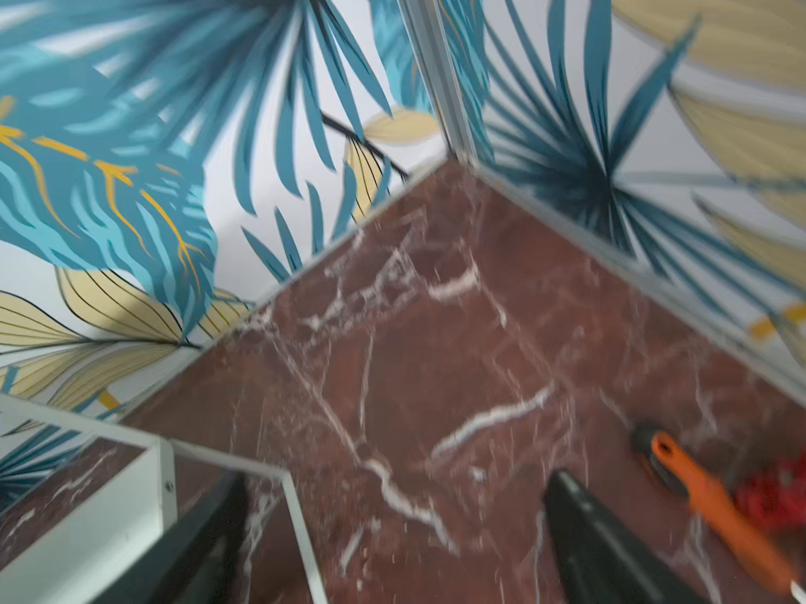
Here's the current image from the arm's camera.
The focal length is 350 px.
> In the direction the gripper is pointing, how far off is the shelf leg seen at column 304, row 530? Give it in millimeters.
150 mm
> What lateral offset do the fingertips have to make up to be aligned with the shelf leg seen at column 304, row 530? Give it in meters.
Left by 0.092 m
